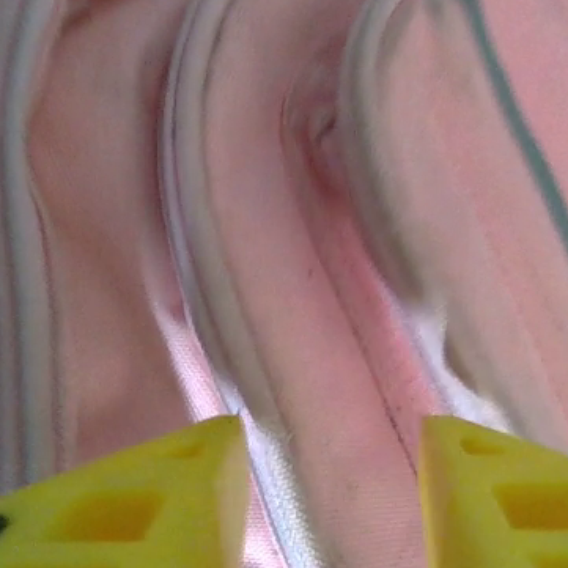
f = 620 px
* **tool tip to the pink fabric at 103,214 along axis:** 3.1 cm
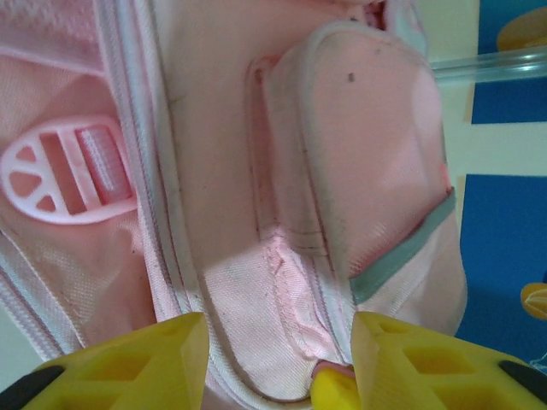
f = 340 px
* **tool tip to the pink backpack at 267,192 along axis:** 4.5 cm
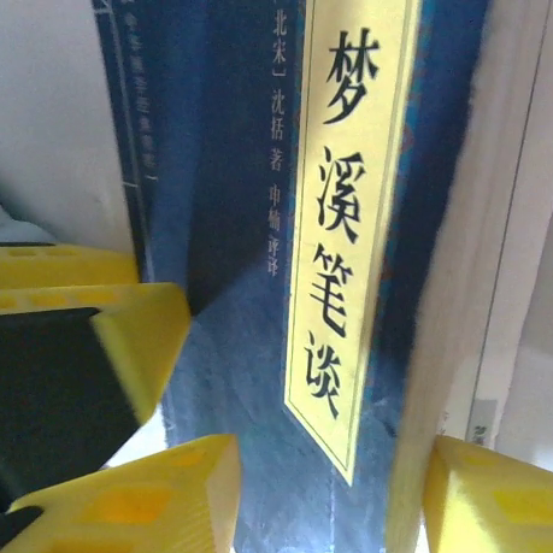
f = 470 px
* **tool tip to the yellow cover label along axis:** 1.3 cm
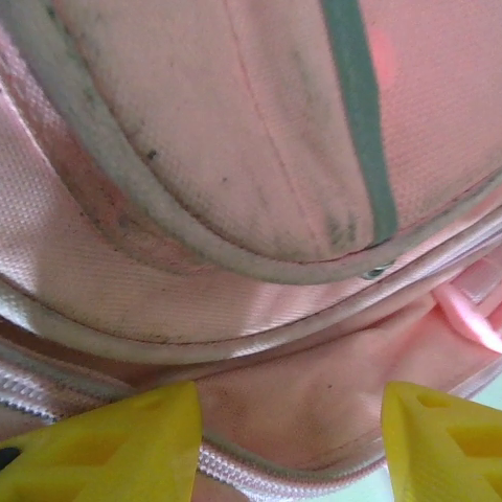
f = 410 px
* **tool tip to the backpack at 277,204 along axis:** 1.0 cm
